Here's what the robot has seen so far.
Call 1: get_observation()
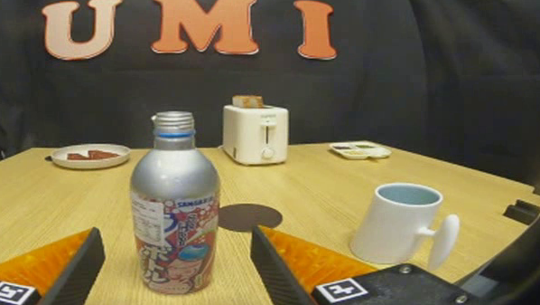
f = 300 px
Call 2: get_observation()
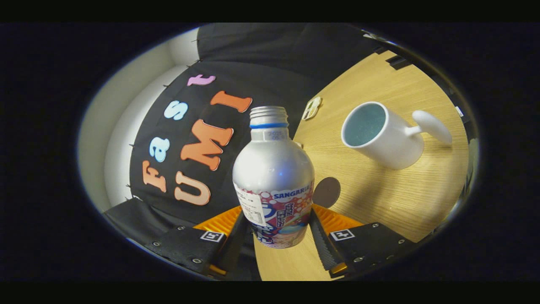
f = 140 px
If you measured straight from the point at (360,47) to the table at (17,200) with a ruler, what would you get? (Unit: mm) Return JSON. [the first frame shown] {"estimate_mm": 1129}
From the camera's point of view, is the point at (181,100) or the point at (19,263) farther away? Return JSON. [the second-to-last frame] {"estimate": "point at (181,100)"}
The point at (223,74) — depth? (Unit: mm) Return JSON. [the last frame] {"estimate_mm": 719}
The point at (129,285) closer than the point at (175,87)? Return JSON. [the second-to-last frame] {"estimate": true}
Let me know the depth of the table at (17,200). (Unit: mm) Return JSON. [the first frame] {"estimate_mm": 331}
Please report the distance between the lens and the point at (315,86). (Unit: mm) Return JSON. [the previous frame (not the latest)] {"estimate_mm": 973}
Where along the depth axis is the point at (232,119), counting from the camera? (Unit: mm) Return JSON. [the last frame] {"estimate_mm": 741}
